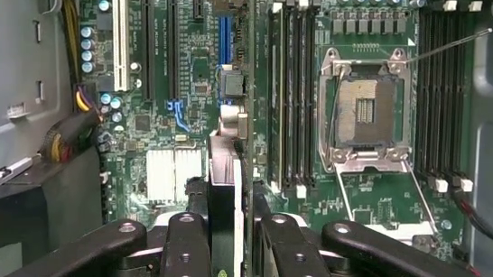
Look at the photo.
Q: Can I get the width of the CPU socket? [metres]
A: 0.077 m
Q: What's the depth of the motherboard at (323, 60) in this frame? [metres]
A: 0.288 m
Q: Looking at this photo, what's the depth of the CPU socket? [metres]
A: 0.289 m
